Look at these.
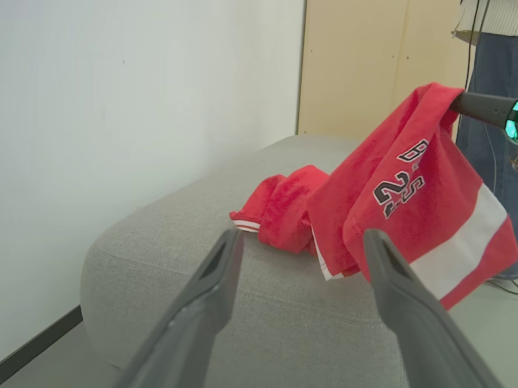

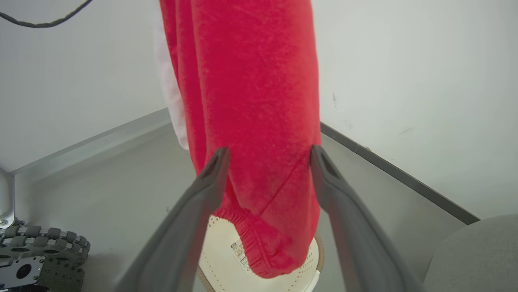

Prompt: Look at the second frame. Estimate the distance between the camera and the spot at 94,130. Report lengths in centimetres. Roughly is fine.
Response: 71 cm

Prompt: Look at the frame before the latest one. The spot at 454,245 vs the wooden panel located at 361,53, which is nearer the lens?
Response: The spot at 454,245

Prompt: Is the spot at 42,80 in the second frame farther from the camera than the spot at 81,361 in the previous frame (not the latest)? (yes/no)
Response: No

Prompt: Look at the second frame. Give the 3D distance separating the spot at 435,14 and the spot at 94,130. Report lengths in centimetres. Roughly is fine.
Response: 108 cm

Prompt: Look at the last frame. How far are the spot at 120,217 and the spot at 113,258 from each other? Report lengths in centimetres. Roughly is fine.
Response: 13 cm

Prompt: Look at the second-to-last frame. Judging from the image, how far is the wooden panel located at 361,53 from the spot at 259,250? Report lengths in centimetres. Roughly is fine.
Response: 143 cm

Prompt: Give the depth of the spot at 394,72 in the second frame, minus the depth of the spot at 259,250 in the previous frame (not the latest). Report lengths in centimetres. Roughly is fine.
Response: 15 cm

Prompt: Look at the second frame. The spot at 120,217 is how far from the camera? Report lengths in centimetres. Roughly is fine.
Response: 58 cm

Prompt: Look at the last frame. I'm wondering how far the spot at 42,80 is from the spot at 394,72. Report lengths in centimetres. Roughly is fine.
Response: 101 cm

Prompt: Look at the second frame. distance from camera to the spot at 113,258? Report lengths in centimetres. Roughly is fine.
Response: 49 cm

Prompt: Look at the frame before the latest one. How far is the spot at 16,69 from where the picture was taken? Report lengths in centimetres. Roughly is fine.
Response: 58 cm

